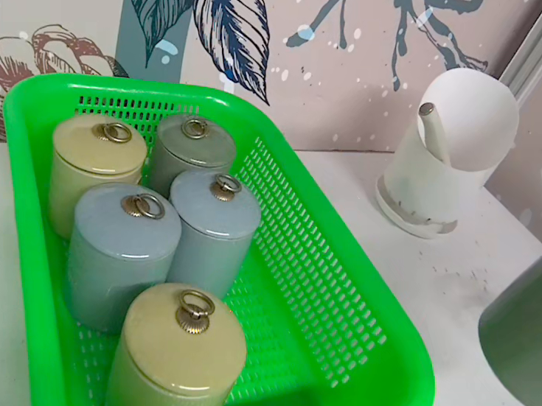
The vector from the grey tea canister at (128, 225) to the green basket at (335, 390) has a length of 0.207 m.
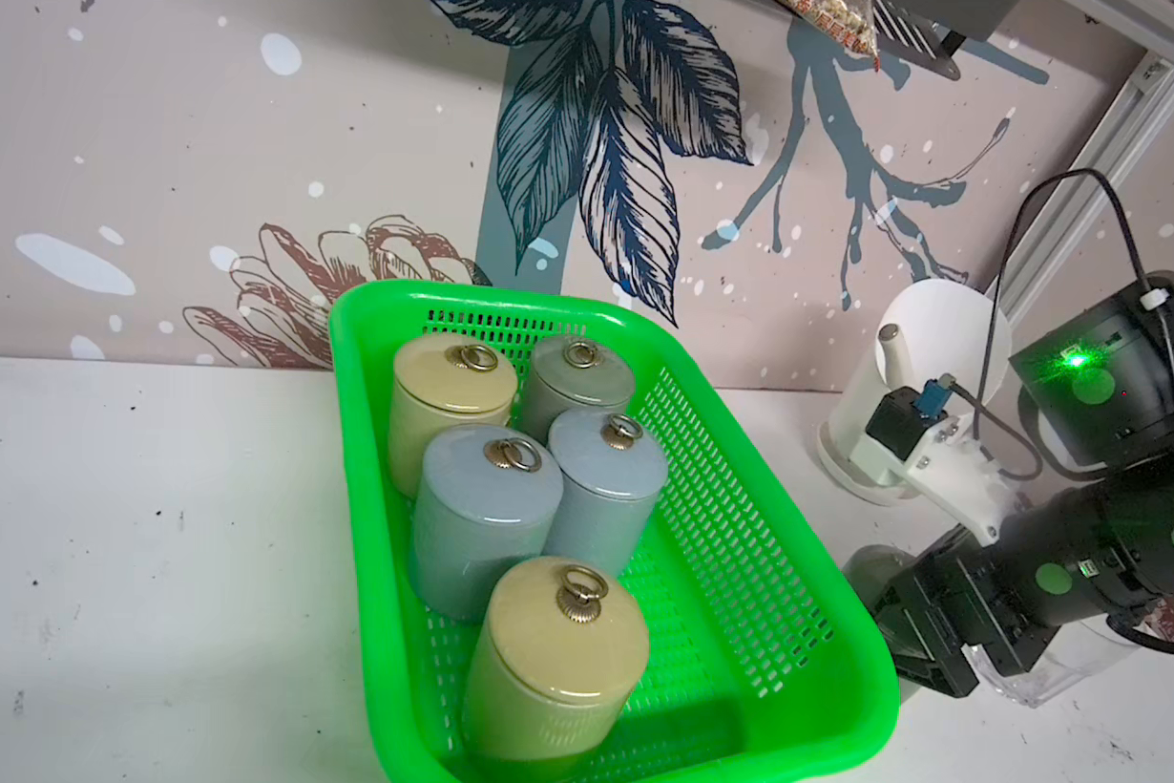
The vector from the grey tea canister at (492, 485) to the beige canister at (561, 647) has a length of 0.101 m.
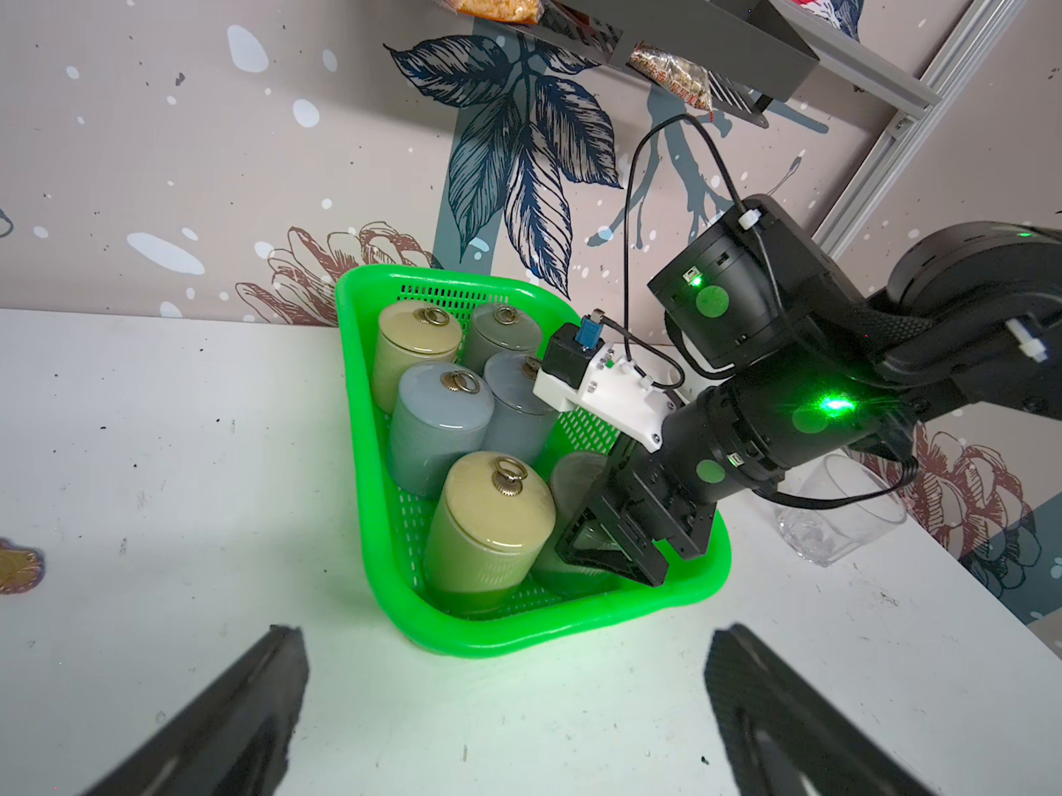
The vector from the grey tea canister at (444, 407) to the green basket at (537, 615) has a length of 0.161 m.
